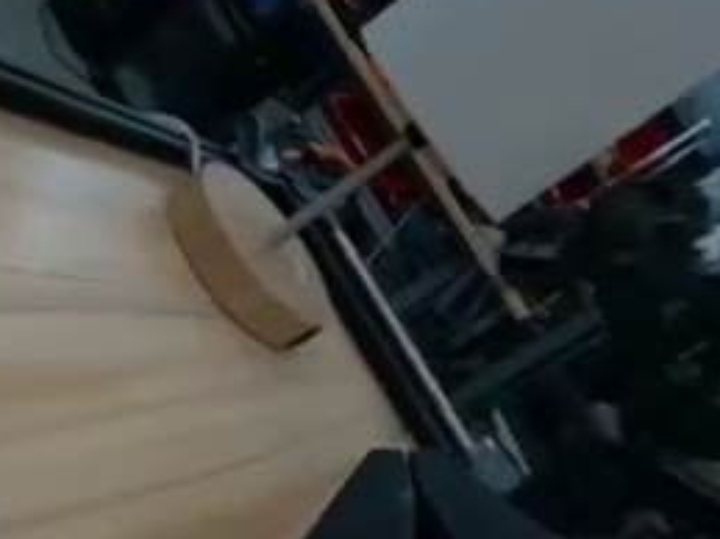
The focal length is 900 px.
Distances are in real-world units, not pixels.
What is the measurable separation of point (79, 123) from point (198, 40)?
262.2 centimetres

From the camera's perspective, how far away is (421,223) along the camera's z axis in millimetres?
3445

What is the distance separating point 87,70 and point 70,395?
2.92 m

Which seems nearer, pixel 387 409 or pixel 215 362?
pixel 215 362

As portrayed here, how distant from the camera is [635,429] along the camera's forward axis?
718mm

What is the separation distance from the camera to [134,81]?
10.157 feet

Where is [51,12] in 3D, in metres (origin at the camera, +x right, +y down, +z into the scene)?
(-1.050, -0.868, 3.085)

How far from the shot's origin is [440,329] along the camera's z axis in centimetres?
323.2

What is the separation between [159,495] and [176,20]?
9.455 ft

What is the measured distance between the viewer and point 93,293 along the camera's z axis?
0.45 m

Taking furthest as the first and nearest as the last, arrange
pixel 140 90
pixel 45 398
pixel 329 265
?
pixel 140 90 > pixel 329 265 > pixel 45 398

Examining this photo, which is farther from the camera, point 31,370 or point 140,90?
point 140,90

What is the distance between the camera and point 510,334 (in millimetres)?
3093

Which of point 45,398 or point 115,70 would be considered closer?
point 45,398

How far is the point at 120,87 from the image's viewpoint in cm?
308.6

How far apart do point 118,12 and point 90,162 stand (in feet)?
8.84

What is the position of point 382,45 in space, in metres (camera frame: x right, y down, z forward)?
(0.012, -0.131, 0.545)

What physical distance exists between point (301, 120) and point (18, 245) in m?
3.12

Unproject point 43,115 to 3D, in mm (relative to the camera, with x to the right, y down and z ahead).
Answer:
(-180, -87, 511)

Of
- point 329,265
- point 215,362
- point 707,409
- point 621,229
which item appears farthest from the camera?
point 329,265

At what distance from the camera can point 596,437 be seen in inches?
28.51

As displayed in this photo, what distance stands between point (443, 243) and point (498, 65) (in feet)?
9.47

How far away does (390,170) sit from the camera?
3.45 metres
